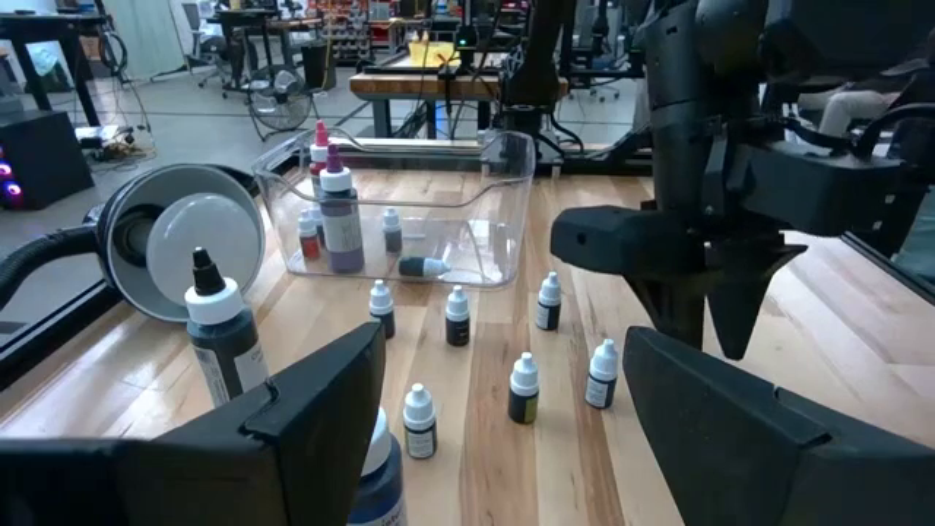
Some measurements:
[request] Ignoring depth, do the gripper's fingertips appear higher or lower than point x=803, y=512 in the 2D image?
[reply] Higher.
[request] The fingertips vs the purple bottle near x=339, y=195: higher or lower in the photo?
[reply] Lower.
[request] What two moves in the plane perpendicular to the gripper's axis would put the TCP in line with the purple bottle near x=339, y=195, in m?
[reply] Left 0.133 m / down 0.031 m.
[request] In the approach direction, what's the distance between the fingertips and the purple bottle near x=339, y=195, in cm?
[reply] Roughly 33.5 cm.
